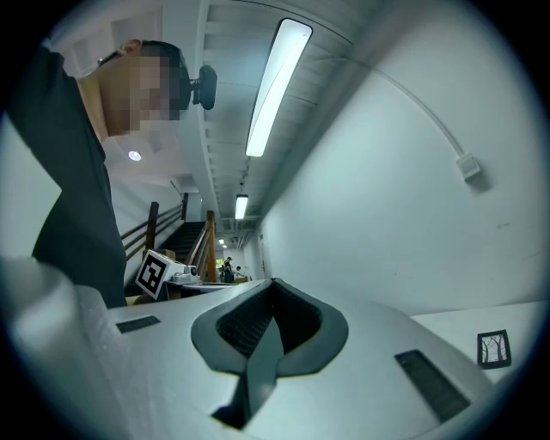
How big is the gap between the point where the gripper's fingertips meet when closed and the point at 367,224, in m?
0.86

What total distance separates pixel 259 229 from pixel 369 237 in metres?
3.18

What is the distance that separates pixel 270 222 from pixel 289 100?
84.96 inches

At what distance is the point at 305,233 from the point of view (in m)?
1.46

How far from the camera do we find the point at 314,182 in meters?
1.24

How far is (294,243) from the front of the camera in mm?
1745

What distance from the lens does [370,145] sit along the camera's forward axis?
24.77 inches

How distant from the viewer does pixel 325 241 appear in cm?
113.9

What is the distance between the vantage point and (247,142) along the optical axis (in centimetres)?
105.3

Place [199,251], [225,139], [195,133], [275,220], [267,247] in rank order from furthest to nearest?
[267,247] > [275,220] > [199,251] > [225,139] > [195,133]

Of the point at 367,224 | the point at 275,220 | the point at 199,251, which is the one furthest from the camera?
the point at 275,220

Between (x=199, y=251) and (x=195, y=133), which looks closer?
(x=195, y=133)

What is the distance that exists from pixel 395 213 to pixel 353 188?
33.6 centimetres

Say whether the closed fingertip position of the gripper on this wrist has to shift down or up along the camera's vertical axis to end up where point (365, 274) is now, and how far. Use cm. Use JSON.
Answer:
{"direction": "down", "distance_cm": 32.5}

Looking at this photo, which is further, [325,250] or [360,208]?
[325,250]

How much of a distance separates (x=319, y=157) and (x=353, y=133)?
0.41m

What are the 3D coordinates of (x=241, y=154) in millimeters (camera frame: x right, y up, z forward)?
(-460, 858, 1576)

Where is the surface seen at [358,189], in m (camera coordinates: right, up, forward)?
(0.558, 0.199, 0.773)

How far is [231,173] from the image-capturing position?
6.288 feet

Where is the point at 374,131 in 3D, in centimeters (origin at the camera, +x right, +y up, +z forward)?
(59.9, 53.1, 58.4)

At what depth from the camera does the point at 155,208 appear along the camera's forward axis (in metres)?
2.30

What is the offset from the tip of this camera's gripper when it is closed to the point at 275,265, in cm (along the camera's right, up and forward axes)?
(-0.1, -92.0, 247.6)

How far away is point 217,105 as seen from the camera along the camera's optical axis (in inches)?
35.56

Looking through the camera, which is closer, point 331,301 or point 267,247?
point 331,301

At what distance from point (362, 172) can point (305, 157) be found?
751 millimetres

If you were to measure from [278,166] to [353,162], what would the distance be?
4.303ft

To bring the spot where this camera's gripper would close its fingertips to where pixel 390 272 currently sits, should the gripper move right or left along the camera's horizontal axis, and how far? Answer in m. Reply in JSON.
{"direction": "right", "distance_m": 0.668}
